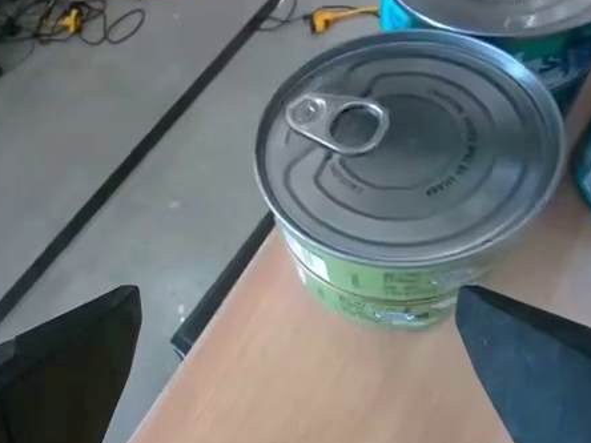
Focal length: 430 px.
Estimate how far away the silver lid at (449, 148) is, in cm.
11.4
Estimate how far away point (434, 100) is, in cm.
12.6
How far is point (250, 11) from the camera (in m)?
1.82
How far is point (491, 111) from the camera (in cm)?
11.9
